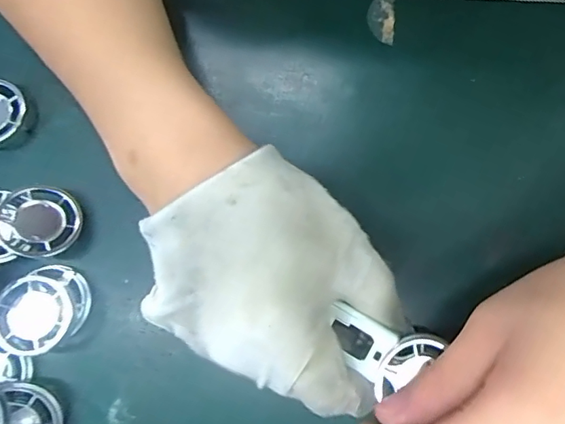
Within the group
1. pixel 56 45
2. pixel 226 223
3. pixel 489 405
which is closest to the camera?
pixel 489 405

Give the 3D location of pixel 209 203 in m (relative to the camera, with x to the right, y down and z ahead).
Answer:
(-0.028, -0.003, 0.205)

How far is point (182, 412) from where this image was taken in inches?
10.77

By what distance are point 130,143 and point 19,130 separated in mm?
114

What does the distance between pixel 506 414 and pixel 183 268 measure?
13.1cm

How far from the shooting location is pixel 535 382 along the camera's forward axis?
0.156 m

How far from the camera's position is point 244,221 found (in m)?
0.202

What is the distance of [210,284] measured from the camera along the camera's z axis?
0.202m

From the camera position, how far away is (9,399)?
26.7cm

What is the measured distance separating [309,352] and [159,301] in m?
0.072

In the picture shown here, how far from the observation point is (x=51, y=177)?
0.305 m

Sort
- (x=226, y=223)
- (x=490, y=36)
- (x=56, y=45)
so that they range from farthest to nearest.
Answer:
1. (x=490, y=36)
2. (x=56, y=45)
3. (x=226, y=223)

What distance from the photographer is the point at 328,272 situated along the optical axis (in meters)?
0.206

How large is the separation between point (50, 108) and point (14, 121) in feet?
0.065

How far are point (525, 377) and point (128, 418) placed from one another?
0.203 metres

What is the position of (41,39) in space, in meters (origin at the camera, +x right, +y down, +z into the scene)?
(-0.115, -0.084, 0.262)

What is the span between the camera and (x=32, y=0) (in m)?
0.261

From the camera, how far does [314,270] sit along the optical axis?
0.201 metres

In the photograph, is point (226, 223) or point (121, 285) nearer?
point (226, 223)

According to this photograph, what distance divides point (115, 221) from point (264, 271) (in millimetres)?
140

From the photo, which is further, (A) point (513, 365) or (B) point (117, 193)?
(B) point (117, 193)

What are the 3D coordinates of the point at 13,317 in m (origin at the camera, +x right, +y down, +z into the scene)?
(-0.131, 0.052, 0.275)
